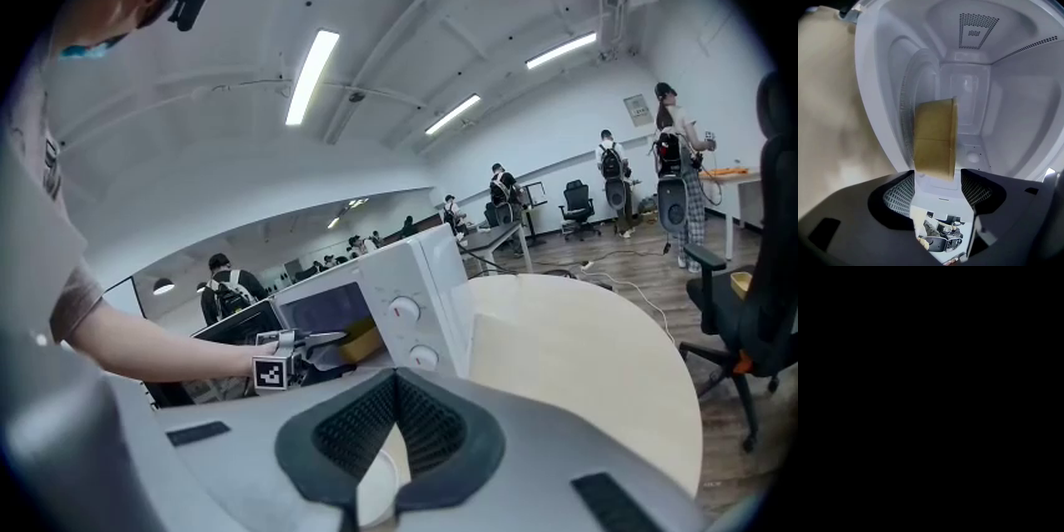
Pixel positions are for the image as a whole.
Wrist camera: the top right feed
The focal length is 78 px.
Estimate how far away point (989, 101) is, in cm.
23.6
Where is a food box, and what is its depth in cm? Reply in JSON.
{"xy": [934, 137], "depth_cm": 7.9}
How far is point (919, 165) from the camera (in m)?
0.084
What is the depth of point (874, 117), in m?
0.061
